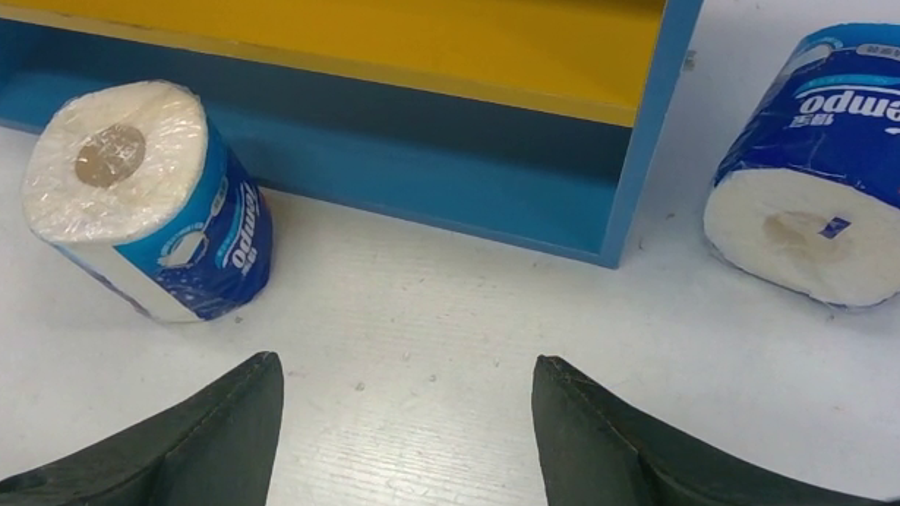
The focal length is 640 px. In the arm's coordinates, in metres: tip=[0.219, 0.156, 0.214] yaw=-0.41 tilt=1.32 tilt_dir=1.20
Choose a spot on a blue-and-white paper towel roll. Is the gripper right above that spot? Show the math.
Blue-and-white paper towel roll: pixel (848, 171)
Going straight down, the gripper lands at: (468, 493)
Gap right in the picture ~ 0.182 m
Gap up in the picture ~ 0.121 m
Picture right, in the arm's axes = (cos(yaw), sin(yaw)) = (cos(-0.41), sin(-0.41)) = (0.917, -0.399)
Picture up, in the arm's axes = (-sin(yaw), cos(yaw)) = (0.399, 0.917)
Move = gap right * picture right + gap up * picture up = 0.182 * (0.917, -0.399) + 0.121 * (0.399, 0.917) = (0.215, 0.038) m
New position = tip + move = (0.219, 0.156) + (0.215, 0.038) = (0.434, 0.194) m
Distance to move = sqrt(0.215**2 + 0.038**2) = 0.218 m
Lined up (within 0.02 m)? 0.218 >= 0.02, so no
